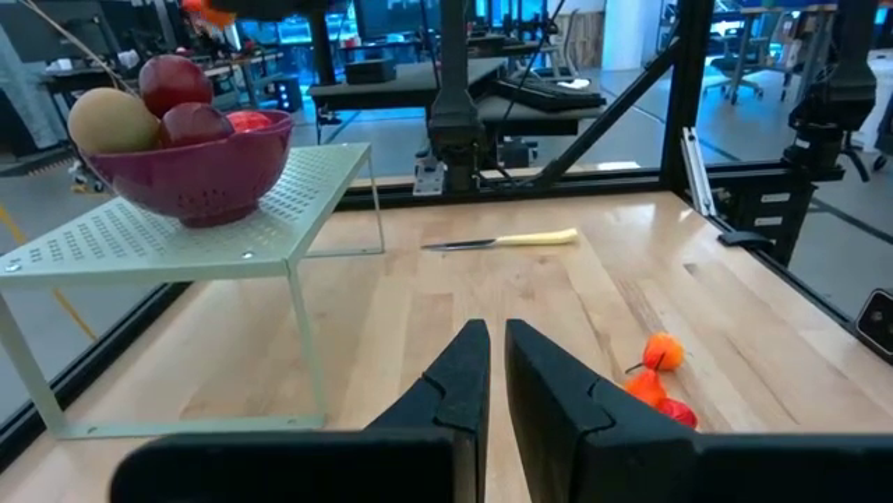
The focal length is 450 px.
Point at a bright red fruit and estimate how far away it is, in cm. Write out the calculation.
Position in the image: (175, 84)
Edges: (140, 93), (202, 73)
Apparent size = √((202 - 140)² + (93 - 73)²) = 65 px
Physical size ≈ 4.3 cm
Depth = focal length · physical size / apparent size = 450 · 4.3 / 65 = 29.8 cm
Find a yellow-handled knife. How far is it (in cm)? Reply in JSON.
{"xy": [563, 236], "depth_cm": 61.6}
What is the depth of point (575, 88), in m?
1.168
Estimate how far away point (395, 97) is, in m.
1.187
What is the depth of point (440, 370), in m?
0.077
